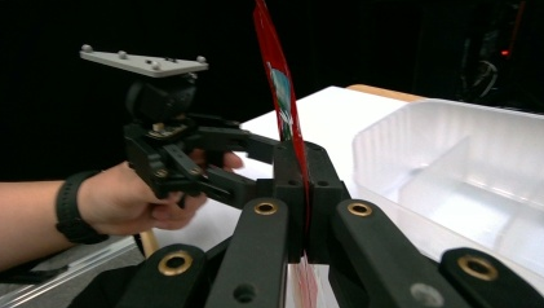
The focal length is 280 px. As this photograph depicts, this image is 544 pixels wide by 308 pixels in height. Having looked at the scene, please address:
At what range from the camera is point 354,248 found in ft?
0.197

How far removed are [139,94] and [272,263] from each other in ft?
0.665

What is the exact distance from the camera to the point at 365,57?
60.08 inches

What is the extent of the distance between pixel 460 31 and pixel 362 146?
1.502m

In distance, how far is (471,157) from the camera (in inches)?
12.44

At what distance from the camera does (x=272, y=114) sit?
2.039 ft

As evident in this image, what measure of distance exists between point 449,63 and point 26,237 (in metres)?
1.758

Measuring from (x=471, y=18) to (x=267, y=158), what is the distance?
1.645 meters

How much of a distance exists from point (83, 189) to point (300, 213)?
0.836ft

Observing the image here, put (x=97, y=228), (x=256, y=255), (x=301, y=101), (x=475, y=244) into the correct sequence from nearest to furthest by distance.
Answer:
(x=256, y=255), (x=475, y=244), (x=97, y=228), (x=301, y=101)

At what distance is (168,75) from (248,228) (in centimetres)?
18.7

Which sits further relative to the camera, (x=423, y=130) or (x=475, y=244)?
(x=423, y=130)

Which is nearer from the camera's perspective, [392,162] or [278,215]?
[278,215]

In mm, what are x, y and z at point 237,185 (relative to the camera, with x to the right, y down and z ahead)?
(-23, 21, 185)

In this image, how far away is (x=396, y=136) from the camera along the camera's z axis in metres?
0.330

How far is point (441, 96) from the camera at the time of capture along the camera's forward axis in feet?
5.090

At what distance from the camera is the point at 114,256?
1452mm

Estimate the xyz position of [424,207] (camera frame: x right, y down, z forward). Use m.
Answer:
(0.157, 0.055, 0.287)

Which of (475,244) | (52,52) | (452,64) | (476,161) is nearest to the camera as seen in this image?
(475,244)

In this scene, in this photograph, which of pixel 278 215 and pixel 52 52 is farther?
pixel 52 52

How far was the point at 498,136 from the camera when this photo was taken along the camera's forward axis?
286 mm

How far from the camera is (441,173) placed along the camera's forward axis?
0.289 m

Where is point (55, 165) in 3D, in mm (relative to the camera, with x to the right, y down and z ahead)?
(-828, 42, 1064)
